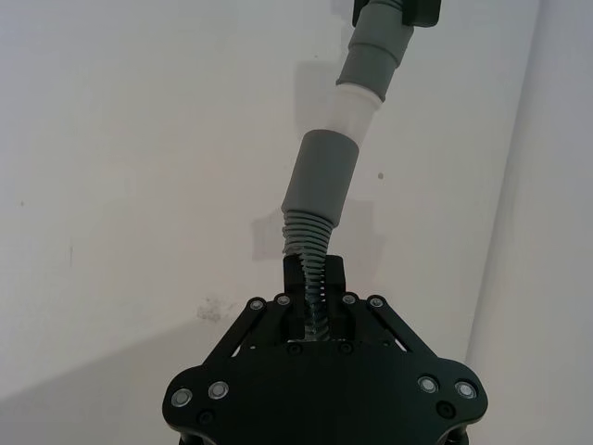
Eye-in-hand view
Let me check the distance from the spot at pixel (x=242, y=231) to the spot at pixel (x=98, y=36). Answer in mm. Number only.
161
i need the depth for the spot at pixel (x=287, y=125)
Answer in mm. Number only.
296
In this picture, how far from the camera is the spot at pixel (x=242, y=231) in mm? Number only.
279
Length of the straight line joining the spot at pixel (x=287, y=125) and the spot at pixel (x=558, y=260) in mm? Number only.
309
